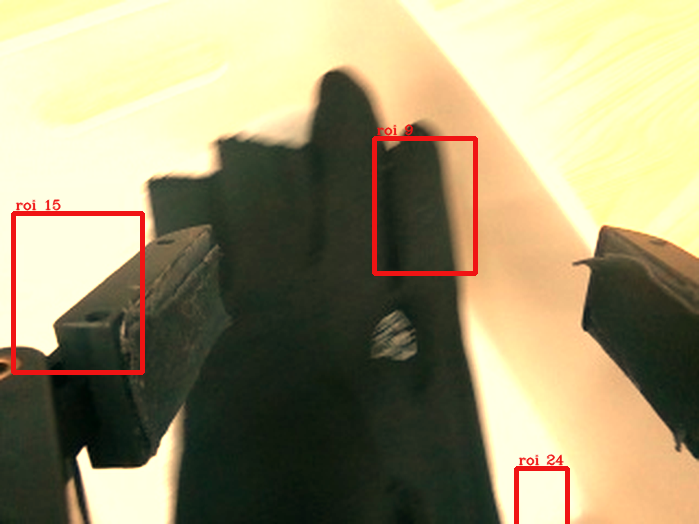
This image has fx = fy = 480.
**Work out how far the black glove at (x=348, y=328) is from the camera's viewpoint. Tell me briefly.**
Maybe 0.211m.

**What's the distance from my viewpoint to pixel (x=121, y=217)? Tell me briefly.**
0.225m from the camera.

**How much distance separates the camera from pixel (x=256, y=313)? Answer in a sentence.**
It's 0.211m away.

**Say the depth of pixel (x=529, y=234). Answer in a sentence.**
It's roughly 0.171m from the lens.

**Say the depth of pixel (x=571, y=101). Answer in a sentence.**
The camera is 0.275m from pixel (x=571, y=101).

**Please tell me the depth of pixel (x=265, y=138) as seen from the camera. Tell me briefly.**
Around 0.233m.

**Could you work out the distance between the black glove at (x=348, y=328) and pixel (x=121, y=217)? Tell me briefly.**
Just about 0.118m.

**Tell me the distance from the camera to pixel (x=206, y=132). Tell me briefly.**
0.217m, roughly.

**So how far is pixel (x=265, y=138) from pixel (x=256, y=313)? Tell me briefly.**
0.086m

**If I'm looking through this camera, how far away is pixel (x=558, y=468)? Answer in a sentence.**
It's roughly 0.206m from the lens.

